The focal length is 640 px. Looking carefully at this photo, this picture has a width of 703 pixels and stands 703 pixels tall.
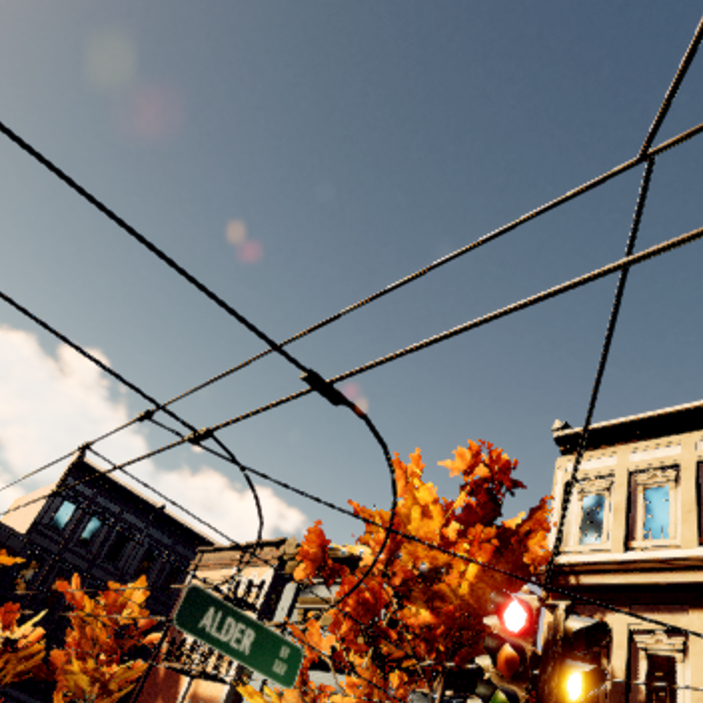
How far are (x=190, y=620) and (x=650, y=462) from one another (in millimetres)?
12994

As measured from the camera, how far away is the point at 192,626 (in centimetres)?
683

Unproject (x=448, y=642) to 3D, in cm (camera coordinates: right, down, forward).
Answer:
(182, 565, 1282)

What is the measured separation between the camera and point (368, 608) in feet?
44.0

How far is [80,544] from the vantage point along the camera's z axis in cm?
3060

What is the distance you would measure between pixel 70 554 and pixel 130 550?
302 centimetres

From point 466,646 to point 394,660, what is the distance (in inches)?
78.8

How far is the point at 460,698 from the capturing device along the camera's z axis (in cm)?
1583

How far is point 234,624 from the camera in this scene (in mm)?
7156

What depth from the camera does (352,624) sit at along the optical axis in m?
13.2

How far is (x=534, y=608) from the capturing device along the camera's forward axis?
453 centimetres

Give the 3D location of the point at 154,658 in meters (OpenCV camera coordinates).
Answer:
(-8.80, 13.49, 28.05)

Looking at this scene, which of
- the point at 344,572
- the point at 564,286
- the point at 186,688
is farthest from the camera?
the point at 186,688

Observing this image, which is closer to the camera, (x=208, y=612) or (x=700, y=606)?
(x=208, y=612)

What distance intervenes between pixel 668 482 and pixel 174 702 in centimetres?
2010

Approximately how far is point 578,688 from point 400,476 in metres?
11.3

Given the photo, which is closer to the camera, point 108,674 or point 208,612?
point 208,612

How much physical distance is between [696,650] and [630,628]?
1.42 meters

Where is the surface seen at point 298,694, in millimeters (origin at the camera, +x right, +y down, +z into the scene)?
(-1082, 6583, 12486)

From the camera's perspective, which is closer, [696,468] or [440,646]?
[440,646]

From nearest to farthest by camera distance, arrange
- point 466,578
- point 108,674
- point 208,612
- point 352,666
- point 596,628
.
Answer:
point 596,628 < point 208,612 < point 466,578 < point 352,666 < point 108,674

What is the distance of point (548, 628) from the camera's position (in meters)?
4.82

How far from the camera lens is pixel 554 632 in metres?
4.56
